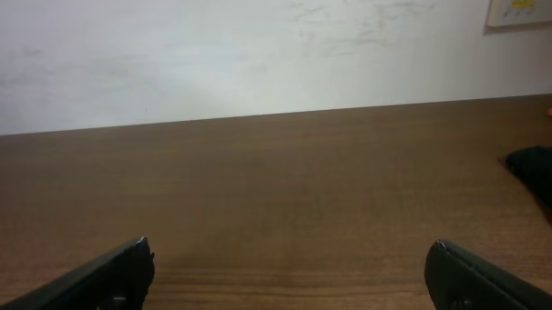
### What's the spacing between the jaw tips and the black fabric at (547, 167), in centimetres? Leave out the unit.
39.9

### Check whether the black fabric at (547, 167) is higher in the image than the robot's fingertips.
yes

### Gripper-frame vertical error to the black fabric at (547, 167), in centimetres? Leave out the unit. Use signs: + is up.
-9.8

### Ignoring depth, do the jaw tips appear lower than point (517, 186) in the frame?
yes

